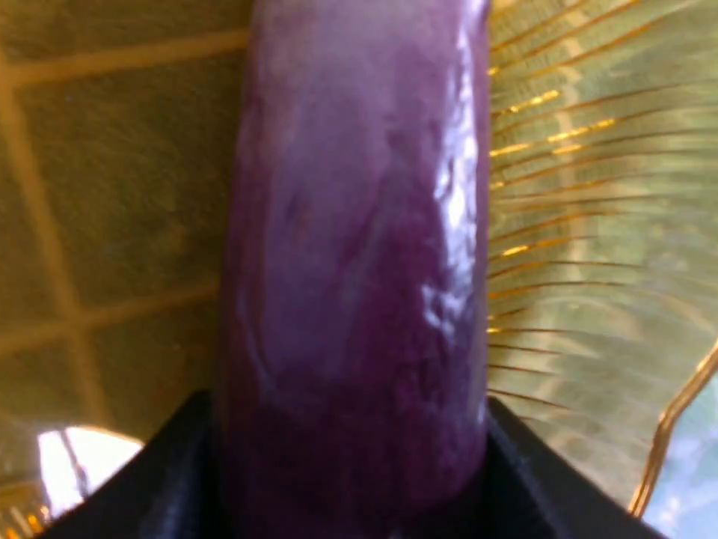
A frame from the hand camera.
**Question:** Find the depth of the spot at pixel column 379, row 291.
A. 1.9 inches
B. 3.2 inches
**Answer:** B

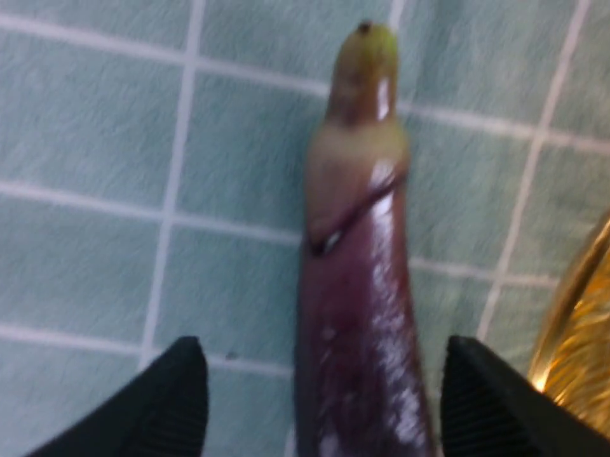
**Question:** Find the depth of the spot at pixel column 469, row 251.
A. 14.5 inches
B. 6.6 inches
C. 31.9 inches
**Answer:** B

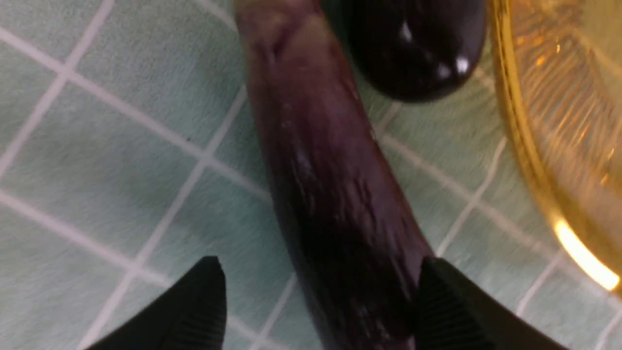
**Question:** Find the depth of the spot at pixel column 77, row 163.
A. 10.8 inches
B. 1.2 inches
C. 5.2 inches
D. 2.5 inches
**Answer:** C

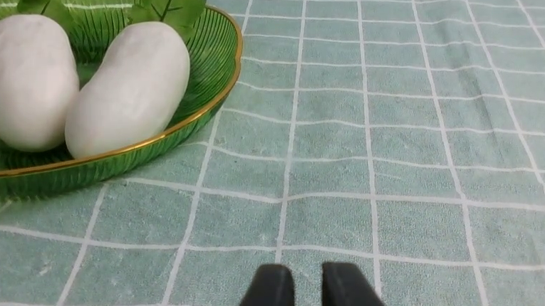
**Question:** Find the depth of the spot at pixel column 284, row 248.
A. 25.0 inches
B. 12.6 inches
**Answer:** B

